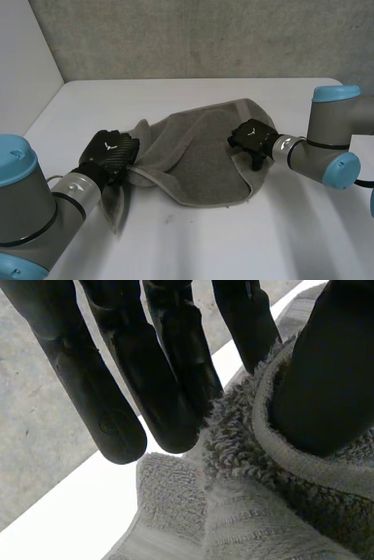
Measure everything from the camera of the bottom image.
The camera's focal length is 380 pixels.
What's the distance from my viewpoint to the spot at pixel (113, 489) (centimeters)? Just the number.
58.7

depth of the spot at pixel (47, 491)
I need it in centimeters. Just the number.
68.4

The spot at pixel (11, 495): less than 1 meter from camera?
Yes.

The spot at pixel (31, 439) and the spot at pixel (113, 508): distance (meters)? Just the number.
0.219

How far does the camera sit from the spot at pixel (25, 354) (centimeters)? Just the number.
65.8

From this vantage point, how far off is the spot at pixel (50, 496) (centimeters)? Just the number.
66.7

